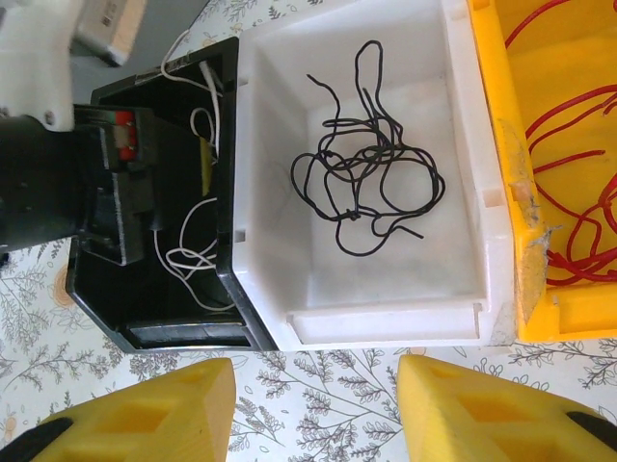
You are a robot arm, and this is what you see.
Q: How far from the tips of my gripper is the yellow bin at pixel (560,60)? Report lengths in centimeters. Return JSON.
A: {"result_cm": 23.5}
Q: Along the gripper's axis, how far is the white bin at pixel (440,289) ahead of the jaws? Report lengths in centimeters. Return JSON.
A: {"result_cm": 11.2}
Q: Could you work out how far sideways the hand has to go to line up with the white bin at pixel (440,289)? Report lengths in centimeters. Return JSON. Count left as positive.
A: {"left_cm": -7.4}
